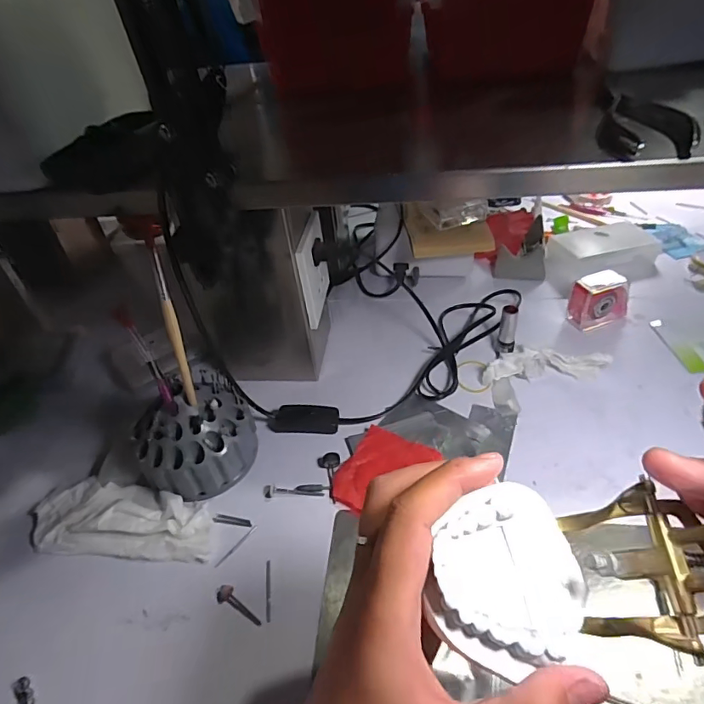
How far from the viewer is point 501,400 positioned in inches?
18.37

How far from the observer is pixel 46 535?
398mm

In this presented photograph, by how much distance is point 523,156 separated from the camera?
1.623 feet

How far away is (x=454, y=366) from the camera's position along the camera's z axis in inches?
19.43

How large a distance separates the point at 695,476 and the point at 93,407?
1.737 ft

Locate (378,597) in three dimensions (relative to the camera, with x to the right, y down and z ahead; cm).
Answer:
(1.1, 9.8, 19.2)

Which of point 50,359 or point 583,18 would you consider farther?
point 50,359

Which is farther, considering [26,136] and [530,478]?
[530,478]

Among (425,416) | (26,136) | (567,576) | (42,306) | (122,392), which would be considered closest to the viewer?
(567,576)

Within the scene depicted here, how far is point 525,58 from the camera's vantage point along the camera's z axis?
17.83 inches

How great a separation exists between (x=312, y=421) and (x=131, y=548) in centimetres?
18.2

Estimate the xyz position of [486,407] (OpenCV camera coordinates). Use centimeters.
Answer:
(13.0, 5.4, 46.2)

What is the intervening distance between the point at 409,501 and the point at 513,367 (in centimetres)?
30.1

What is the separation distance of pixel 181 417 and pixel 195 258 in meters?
0.134

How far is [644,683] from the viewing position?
0.948 ft

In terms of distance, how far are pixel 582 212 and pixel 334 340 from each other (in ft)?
1.439

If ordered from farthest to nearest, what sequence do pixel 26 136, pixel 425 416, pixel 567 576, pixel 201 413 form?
pixel 425 416
pixel 201 413
pixel 26 136
pixel 567 576

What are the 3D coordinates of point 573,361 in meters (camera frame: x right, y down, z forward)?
(0.223, 0.010, 0.483)

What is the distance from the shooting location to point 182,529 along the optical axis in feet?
1.261

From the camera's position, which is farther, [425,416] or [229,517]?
[425,416]

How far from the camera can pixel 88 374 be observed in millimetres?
555

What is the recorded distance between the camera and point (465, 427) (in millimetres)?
442

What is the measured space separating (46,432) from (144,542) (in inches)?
7.99
